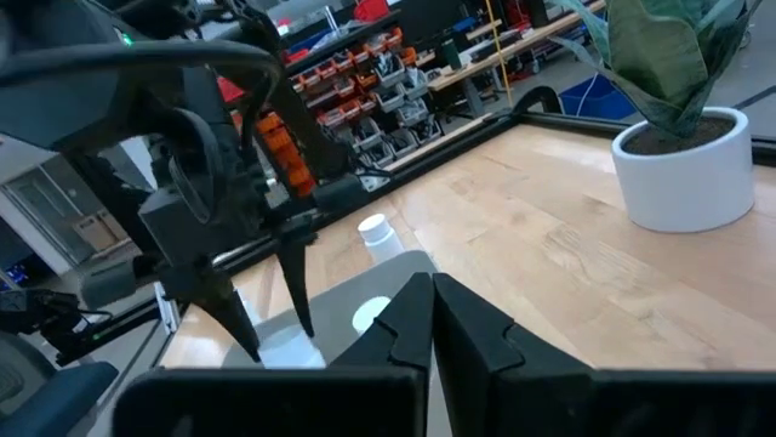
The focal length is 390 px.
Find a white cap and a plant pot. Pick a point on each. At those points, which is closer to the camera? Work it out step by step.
White cap: pixel (376, 226), depth ≈ 46.7 cm
Plant pot: pixel (688, 188), depth ≈ 30.8 cm
Compare the depths: 30.8 < 46.7
Answer: plant pot
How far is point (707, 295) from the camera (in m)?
0.270
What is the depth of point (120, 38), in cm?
17.5
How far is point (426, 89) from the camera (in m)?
2.494
